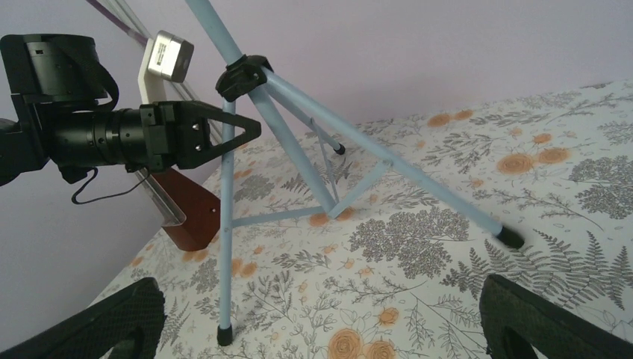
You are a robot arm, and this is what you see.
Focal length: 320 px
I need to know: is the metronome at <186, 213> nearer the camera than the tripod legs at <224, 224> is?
No.

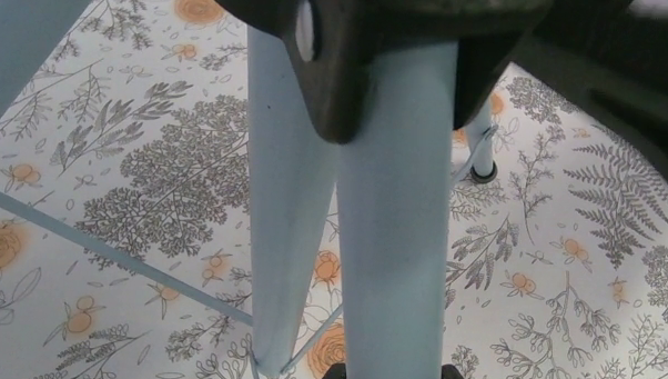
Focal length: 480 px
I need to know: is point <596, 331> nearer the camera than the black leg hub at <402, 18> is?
No.

